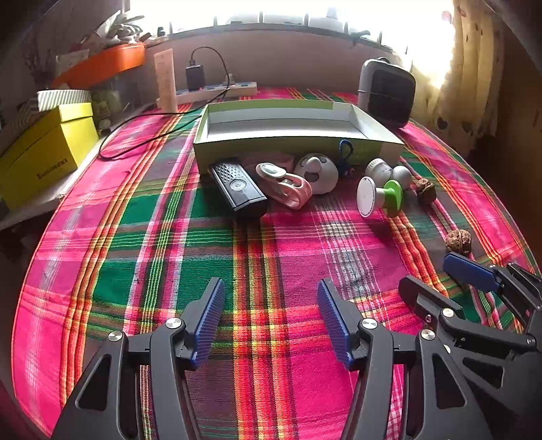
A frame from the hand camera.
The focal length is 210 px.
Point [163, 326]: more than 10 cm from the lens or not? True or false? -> False.
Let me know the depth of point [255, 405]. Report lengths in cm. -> 7.9
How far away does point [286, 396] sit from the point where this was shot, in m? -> 0.083
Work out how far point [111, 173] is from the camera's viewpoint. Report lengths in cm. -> 21.1
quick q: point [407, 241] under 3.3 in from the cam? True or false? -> False.
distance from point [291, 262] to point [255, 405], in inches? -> 3.7
